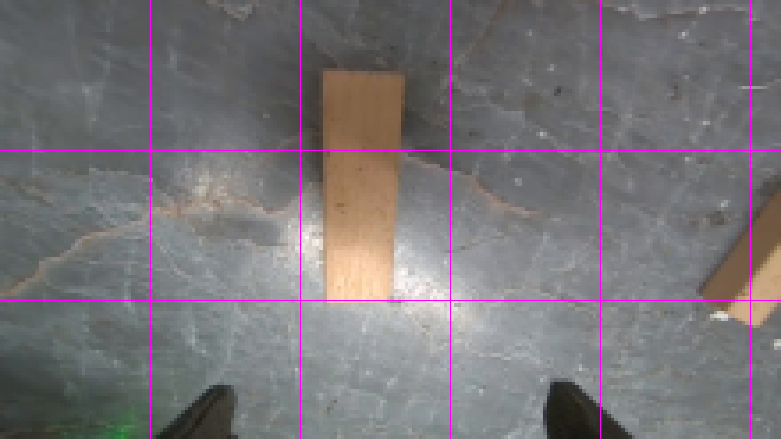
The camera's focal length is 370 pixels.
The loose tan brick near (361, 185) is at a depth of twelve centimetres.
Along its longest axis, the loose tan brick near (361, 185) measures seven centimetres.
